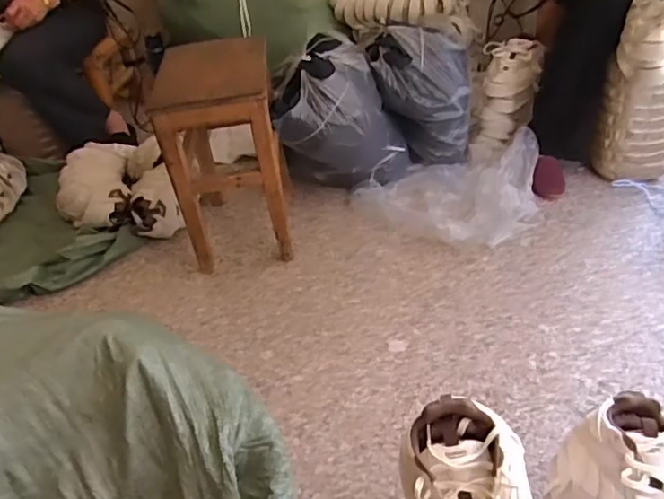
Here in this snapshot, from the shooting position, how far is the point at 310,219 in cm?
142.4

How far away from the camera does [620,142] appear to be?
54.90 inches

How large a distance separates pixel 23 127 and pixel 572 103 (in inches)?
59.47

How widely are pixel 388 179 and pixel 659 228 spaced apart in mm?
652

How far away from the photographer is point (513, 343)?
3.535 ft

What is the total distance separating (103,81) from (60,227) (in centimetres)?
61.4

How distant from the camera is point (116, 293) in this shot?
1.268 metres

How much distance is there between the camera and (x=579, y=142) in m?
1.527

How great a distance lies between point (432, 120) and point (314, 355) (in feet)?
2.464

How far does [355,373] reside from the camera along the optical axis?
1.044 metres

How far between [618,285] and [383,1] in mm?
1088

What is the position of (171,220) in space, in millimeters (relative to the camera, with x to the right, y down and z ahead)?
(-386, -70, 1366)

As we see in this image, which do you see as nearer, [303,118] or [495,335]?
[495,335]

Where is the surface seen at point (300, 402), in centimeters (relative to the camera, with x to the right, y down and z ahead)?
(-5.7, 27.2, 100.8)

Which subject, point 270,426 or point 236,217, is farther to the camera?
point 236,217

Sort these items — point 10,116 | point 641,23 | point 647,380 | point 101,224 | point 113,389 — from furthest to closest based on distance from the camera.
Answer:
point 10,116 → point 101,224 → point 641,23 → point 647,380 → point 113,389

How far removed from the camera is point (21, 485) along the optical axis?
0.756 m

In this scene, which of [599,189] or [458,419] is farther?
[599,189]

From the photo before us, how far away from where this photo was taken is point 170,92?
1.073 metres

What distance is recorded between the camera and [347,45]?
1455mm

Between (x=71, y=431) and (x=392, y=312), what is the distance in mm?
630

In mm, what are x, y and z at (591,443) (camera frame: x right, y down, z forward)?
(318, 238, 694)

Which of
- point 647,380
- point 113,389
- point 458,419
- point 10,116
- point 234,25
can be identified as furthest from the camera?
point 234,25
